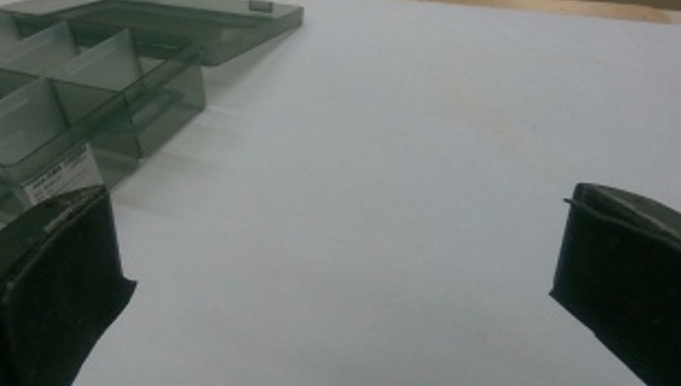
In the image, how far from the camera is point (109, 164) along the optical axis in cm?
21.6

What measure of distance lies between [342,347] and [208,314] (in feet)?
0.17

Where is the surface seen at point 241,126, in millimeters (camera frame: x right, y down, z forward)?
(-57, -38, 271)

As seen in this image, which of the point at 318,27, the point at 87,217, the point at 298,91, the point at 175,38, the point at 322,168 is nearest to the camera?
the point at 87,217

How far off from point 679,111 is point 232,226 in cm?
25.2

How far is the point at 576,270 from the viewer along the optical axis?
0.09 m

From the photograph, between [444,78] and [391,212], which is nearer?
[391,212]

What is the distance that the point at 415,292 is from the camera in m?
0.18

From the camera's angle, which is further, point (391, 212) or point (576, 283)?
point (391, 212)

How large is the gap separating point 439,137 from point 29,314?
8.97 inches

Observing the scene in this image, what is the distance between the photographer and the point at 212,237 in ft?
0.67

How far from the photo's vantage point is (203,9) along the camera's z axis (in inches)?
16.03

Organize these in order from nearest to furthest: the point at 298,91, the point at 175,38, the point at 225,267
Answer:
the point at 225,267
the point at 175,38
the point at 298,91

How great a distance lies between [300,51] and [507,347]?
0.25 m

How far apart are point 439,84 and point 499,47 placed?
73 mm

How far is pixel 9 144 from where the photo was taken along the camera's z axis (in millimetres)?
209

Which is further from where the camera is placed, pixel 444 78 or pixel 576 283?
pixel 444 78

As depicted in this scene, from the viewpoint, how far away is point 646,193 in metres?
0.23

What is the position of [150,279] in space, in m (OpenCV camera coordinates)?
(-0.076, 0.034, 0.185)

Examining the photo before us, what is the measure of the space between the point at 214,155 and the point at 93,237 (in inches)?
6.91

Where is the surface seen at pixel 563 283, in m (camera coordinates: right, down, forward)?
(0.043, 0.018, 0.095)

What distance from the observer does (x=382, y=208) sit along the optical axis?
21.9cm

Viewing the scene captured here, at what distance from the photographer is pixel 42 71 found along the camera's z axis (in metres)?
0.27
